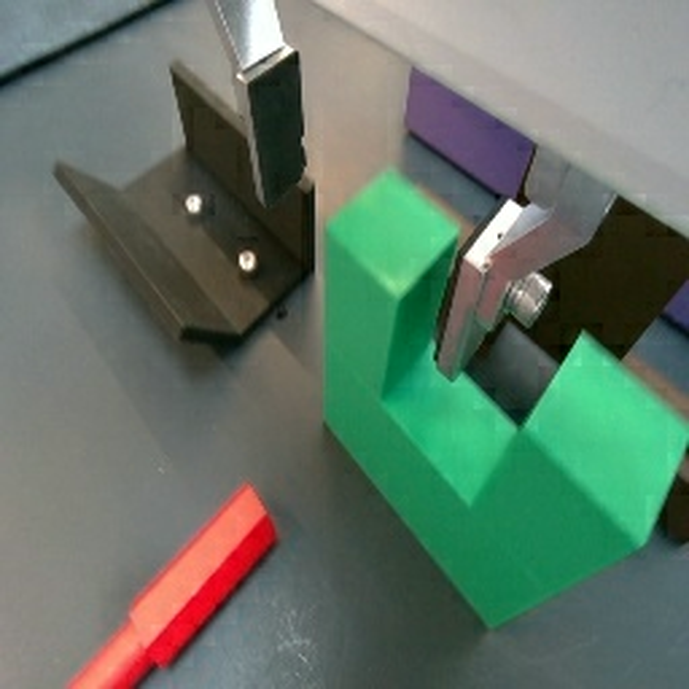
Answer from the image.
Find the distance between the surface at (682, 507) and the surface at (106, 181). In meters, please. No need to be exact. That's roughly 0.35m.
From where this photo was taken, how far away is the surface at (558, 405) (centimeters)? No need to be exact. The depth is 10cm.
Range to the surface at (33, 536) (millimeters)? The surface at (33, 536) sits about 182mm away.
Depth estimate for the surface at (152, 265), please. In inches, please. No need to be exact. I'd say 8in.
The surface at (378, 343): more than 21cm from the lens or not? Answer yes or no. no
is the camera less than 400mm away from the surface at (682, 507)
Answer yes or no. yes
